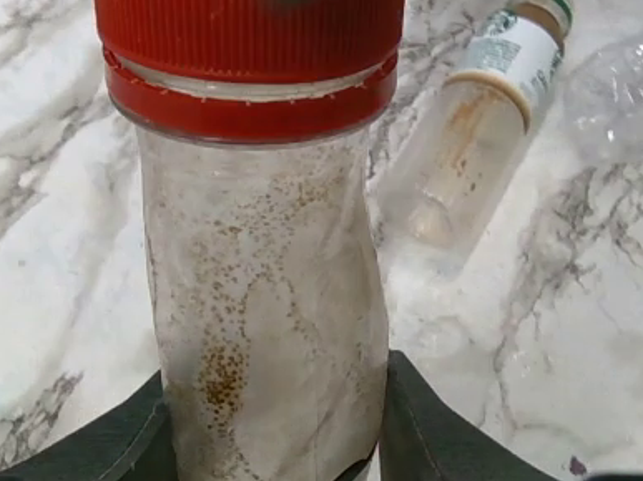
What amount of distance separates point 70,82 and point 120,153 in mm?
73

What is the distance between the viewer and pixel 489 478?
7.7 cm

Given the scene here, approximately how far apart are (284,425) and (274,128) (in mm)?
51

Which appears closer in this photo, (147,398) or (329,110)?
(329,110)

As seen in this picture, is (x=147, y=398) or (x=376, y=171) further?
(x=376, y=171)

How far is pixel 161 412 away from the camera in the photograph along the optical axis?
0.10 metres

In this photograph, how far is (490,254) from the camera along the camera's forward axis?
35.7 centimetres

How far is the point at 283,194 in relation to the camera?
3.44 inches

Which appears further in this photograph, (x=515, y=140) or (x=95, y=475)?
(x=515, y=140)

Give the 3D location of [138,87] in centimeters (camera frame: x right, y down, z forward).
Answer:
(-2.2, -1.8, 8.0)

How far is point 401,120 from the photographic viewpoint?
404 millimetres

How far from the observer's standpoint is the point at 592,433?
31.0 centimetres

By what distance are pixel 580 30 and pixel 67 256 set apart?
1.144 ft

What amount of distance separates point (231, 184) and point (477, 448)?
0.05 m

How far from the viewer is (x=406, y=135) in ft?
1.31

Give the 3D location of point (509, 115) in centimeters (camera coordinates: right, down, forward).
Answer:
(9.8, -6.5, 34.5)

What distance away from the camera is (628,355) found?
326 mm
